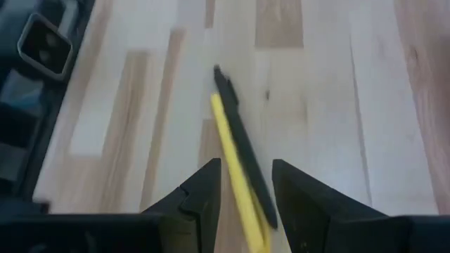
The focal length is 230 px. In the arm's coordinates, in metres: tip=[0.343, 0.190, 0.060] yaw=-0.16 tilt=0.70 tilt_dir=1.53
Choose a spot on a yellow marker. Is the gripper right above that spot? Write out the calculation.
Yellow marker: pixel (254, 221)
Where the gripper would land: (249, 183)
Gap right in the picture ≈ 0.003 m
Gap up in the picture ≈ -0.026 m
Picture right, in the arm's axes = (cos(yaw), sin(yaw)) = (cos(-0.16), sin(-0.16)) = (0.987, -0.159)
Picture up, in the arm's axes = (-sin(yaw), cos(yaw)) = (0.159, 0.987)
Move = gap right * picture right + gap up * picture up = 0.003 * (0.987, -0.159) + (-0.026) * (0.159, 0.987) = (-0.001, -0.026) m
New position = tip + move = (0.343, 0.190) + (-0.001, -0.026) = (0.342, 0.164) m
Distance to move = sqrt((-0.001)^2 + (-0.026)^2) = 0.026 m
Lined up (within 0.02 m)? 0.026 >= 0.02, so no
